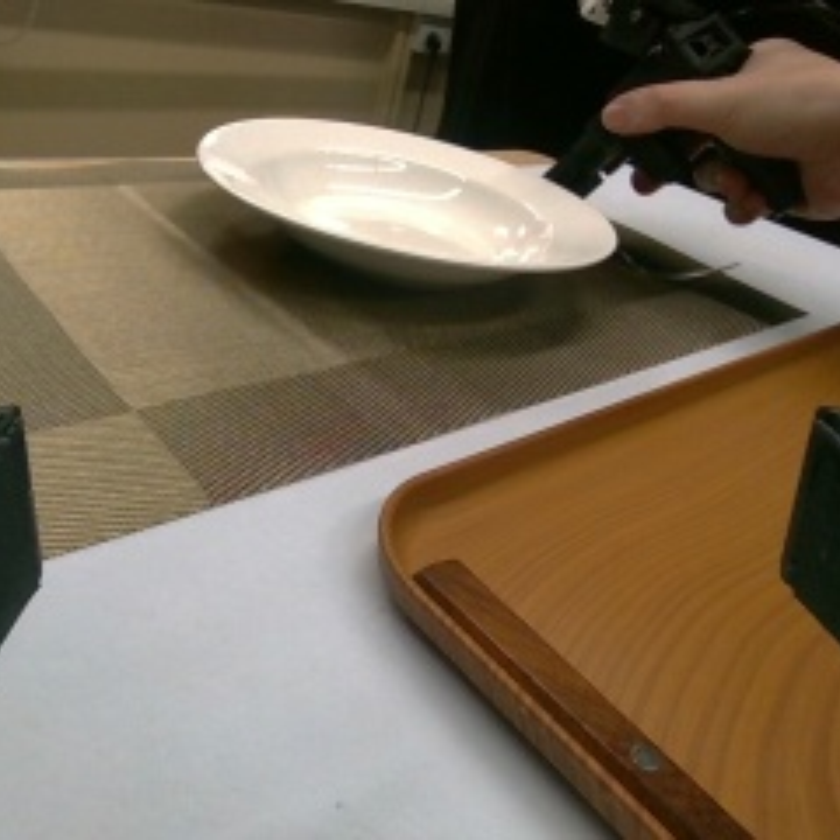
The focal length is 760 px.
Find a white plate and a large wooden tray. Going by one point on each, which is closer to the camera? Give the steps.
White plate: pixel (397, 201), depth ≈ 44.8 cm
Large wooden tray: pixel (582, 547), depth ≈ 22.0 cm
Comparison: 22.0 < 44.8
Answer: large wooden tray
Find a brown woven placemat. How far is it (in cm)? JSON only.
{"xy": [211, 365], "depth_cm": 27.3}
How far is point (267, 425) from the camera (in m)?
0.249
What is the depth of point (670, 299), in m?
0.424
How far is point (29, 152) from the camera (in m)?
1.440
